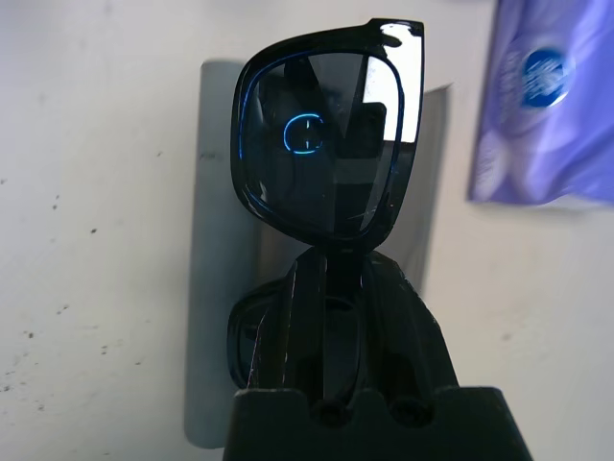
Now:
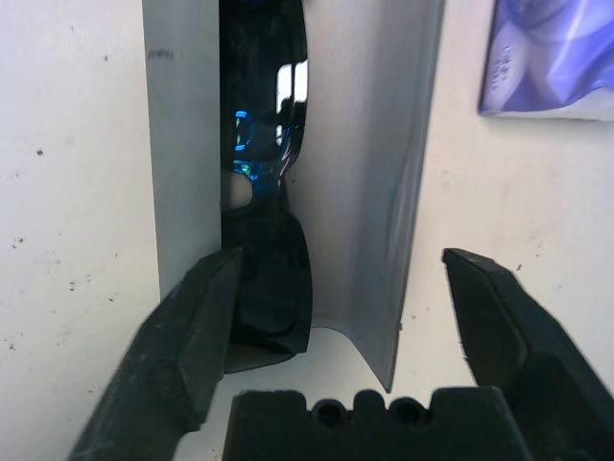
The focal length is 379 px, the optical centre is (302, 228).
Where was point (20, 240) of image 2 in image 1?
[65, 307]
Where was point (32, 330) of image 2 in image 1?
[62, 392]
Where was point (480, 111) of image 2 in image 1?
[469, 199]
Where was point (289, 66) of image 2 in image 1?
moved
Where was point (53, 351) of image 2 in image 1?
[77, 413]
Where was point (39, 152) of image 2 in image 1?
[93, 231]
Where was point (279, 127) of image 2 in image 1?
moved
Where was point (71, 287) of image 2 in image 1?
[103, 351]
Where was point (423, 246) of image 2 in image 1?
hidden
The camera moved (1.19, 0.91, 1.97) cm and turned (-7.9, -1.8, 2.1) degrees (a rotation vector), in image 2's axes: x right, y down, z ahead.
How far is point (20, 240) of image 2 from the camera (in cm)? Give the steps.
In image 1: (65, 307)
Lens distortion: small
Corrected for the turn = (65, 307) rotated by (7.9, 1.8, -2.1) degrees = (88, 261)
Shift in x = 88 - 20 = 68 px
Pixels from centre = 88 - 302 = -214 px
Depth = (focal length * move right - pixels from centre * move ahead) / shift = (379 * 1.19 - (-214) * 1.97) / 68 = (451.01 - (-421.58)) / 68 = 872.59 / 68 = 12.8 cm
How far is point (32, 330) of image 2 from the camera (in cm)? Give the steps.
In image 1: (62, 392)
Lens distortion: small
Corrected for the turn = (62, 392) rotated by (7.9, 1.8, -2.1) degrees = (94, 338)
Shift in x = 94 - 32 = 62 px
Pixels from centre = 94 - 302 = -208 px
Depth = (focal length * move right - pixels from centre * move ahead) / shift = (379 * 1.19 - (-208) * 1.97) / 62 = (451.01 - (-409.76)) / 62 = 860.77 / 62 = 13.9 cm
